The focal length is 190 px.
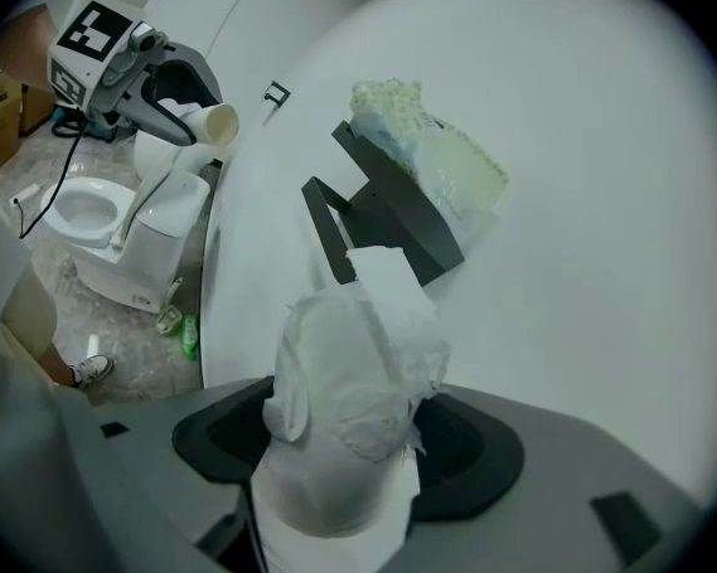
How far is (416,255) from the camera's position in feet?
0.64

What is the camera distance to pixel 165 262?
44.9 centimetres

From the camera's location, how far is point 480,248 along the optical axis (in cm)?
15.8

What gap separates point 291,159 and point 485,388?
60.4 centimetres

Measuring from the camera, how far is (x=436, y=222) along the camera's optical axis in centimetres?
10.5

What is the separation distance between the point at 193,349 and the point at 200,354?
45 mm

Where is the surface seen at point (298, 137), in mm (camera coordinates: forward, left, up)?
(454, 169, 435)

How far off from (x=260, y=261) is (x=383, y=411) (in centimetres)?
45.8

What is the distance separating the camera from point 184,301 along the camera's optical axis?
30.45 inches

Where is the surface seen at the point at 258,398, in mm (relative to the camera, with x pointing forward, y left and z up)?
(65, 40, -46)

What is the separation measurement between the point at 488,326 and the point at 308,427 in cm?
15.5

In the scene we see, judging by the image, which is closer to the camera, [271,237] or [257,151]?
[271,237]

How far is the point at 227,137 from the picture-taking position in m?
0.14

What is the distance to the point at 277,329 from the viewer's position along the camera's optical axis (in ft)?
1.08

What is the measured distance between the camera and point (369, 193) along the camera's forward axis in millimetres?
248

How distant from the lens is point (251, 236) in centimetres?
50.2

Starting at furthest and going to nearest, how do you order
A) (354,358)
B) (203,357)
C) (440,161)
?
1. (203,357)
2. (440,161)
3. (354,358)

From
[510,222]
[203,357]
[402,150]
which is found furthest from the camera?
[203,357]

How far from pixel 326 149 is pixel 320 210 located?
0.27 metres

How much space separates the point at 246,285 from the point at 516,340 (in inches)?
21.35

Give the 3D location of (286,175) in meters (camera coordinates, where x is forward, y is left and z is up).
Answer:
(0.438, 0.185, 0.293)

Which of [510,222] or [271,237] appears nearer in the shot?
[510,222]

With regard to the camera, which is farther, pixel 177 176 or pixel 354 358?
pixel 177 176
